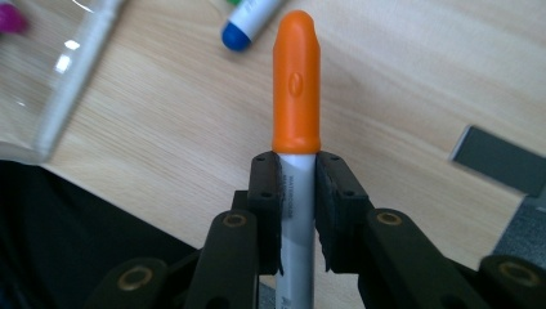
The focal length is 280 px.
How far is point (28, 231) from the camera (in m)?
0.163
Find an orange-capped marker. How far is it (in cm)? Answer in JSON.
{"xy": [301, 97], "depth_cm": 9.3}
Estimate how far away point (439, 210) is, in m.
0.147
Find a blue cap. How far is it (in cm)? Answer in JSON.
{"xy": [236, 40], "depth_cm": 13.7}
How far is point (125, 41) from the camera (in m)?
0.153
